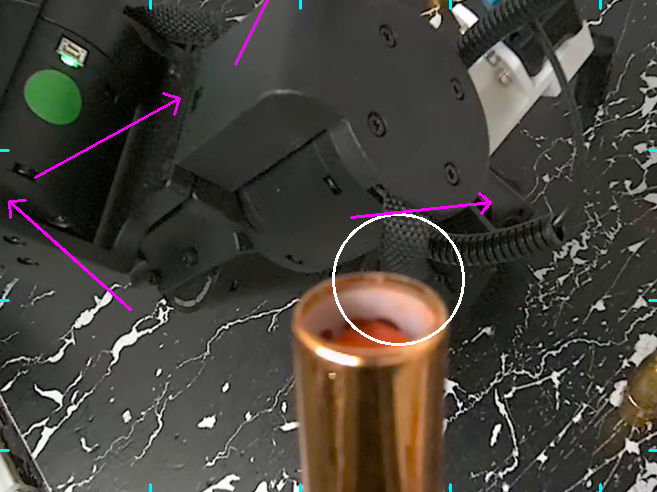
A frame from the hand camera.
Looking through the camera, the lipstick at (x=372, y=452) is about 6.5 cm away.
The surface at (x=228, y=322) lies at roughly 40.9 cm from the camera.
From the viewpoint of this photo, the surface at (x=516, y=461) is 33.7 cm away.
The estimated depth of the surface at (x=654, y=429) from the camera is 32.7 cm.
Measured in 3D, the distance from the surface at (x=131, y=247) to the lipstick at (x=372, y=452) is 15.1 cm.
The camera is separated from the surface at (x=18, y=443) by 41.5 cm.
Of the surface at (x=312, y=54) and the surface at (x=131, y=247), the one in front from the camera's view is the surface at (x=312, y=54).
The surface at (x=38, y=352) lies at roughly 43.0 cm from the camera.
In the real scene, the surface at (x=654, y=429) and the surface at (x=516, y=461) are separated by 7.2 cm, point to point.
